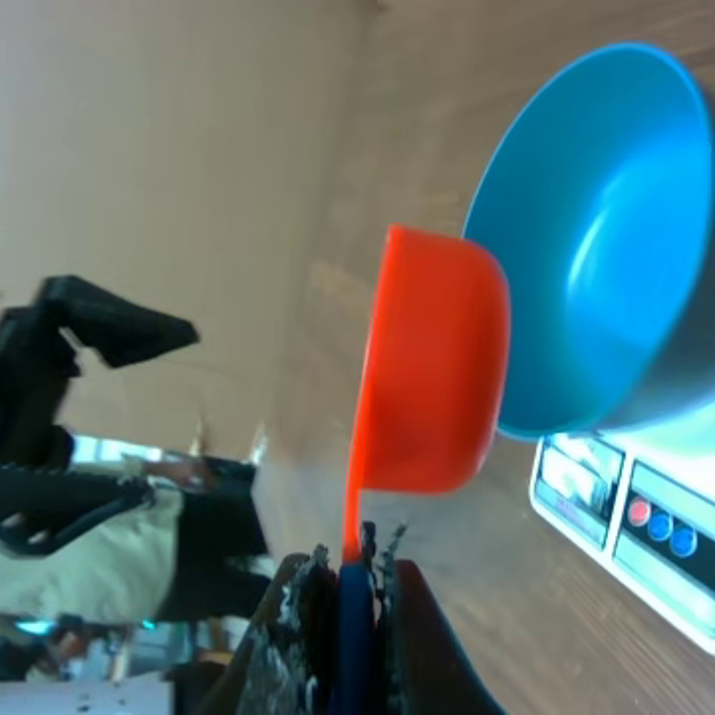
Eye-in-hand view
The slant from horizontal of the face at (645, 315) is 5 deg.
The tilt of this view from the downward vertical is 70 deg.
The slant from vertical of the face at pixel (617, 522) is 83 deg.
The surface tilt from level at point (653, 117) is 68 deg.
